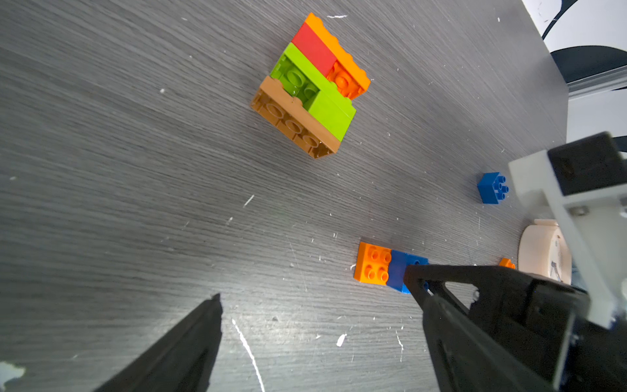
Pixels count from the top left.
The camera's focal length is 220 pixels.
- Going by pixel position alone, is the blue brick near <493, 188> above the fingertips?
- Yes
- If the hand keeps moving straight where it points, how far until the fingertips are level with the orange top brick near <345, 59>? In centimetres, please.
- About 12.5 centimetres
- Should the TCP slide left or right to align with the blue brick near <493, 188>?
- Right
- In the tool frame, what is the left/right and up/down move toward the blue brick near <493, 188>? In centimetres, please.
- Right 24.4 centimetres, then down 4.8 centimetres
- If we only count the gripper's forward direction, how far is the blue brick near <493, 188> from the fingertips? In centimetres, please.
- About 20.9 centimetres
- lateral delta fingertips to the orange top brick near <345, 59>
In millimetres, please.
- Right 20 millimetres
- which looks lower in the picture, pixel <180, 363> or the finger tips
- Pixel <180, 363>
